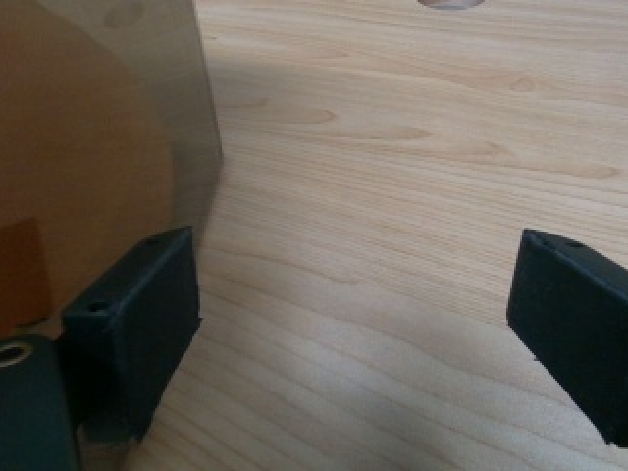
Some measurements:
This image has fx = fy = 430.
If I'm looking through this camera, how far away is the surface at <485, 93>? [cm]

22.9 cm

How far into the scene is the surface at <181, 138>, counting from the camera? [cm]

17.5 cm

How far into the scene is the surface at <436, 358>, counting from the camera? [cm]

13.9 cm

